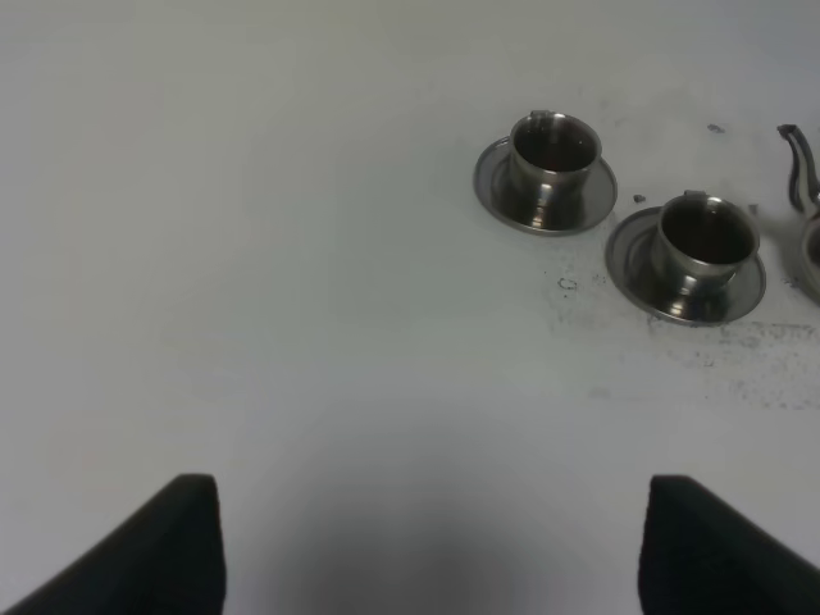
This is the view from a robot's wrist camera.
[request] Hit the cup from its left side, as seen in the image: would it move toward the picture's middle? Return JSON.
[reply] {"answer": "no"}
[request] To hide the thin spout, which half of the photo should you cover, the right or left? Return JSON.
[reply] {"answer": "right"}
